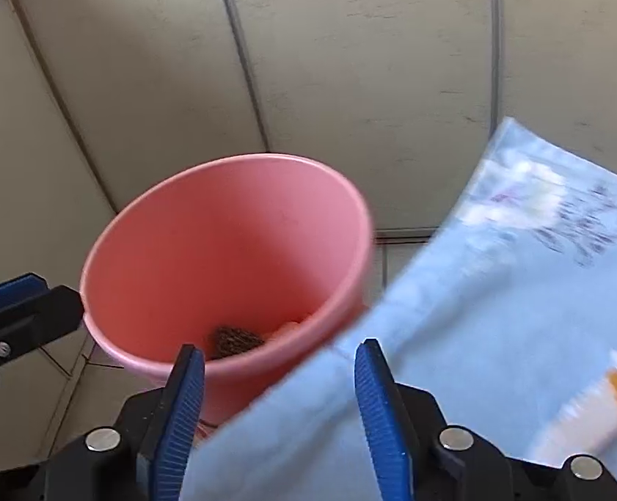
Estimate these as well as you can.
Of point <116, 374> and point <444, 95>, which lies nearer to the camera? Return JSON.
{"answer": "point <444, 95>"}
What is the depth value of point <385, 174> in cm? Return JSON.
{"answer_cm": 79.0}
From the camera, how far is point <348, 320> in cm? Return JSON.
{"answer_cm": 26.5}
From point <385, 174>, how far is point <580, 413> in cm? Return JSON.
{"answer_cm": 64.6}
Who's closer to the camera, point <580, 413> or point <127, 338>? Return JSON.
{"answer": "point <580, 413>"}
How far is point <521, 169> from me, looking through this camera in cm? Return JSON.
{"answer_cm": 31.9}
